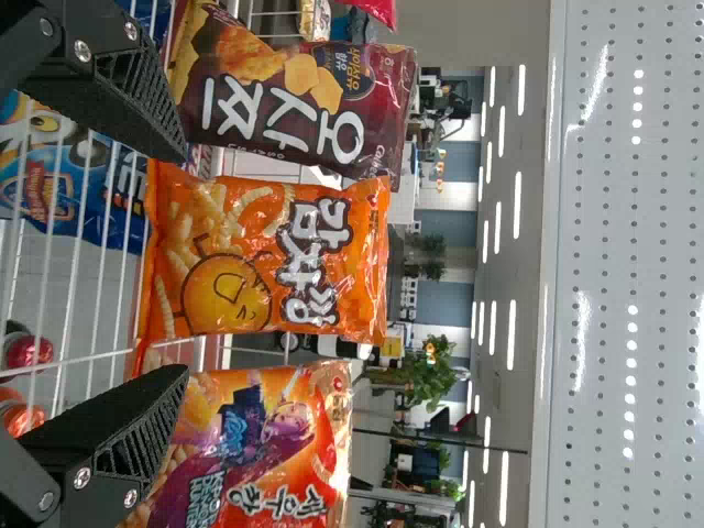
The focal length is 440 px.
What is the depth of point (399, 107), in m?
0.457
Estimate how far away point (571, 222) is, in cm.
40.6
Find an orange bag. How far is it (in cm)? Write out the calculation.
Pixel: (250, 255)
Endpoints: (148, 251), (386, 264)
Apparent size = sqrt((386 - 148)**2 + (264 - 251)**2) = 238 px
True size ~ 22.1 cm
Depth = focal length * true size / apparent size = 440 * 22.1 / 238 = 40.9 cm
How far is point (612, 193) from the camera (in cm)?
40.3
